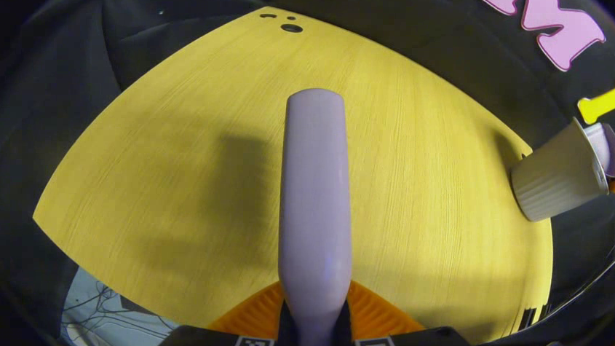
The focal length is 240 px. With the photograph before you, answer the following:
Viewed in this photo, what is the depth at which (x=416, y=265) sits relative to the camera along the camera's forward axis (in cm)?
26.1

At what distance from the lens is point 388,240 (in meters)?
0.271

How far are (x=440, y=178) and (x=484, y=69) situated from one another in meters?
0.477

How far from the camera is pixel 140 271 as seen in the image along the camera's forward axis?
0.176 metres

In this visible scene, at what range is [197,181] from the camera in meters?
0.246

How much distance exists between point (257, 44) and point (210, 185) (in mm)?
369

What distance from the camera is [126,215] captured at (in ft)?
0.655

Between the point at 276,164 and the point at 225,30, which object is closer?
the point at 276,164

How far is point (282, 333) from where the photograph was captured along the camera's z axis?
0.078 meters

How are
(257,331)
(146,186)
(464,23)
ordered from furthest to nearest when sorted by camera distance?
(464,23) → (146,186) → (257,331)

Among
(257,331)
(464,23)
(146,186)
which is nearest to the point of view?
(257,331)

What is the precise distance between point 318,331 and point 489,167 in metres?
0.544

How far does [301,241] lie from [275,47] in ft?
1.541

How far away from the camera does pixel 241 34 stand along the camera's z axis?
428 millimetres

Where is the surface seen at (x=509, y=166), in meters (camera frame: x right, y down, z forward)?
(0.560, -0.023, 0.465)

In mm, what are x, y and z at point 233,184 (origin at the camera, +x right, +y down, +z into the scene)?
(-85, 15, 256)

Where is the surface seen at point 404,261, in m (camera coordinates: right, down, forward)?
(0.124, 0.128, 0.260)

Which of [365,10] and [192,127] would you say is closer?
[192,127]

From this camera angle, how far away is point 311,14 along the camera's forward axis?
0.555 meters

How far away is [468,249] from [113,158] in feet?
1.778

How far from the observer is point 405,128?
39.1 centimetres

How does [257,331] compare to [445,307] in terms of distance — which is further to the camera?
[445,307]

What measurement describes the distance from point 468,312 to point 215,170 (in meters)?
0.438
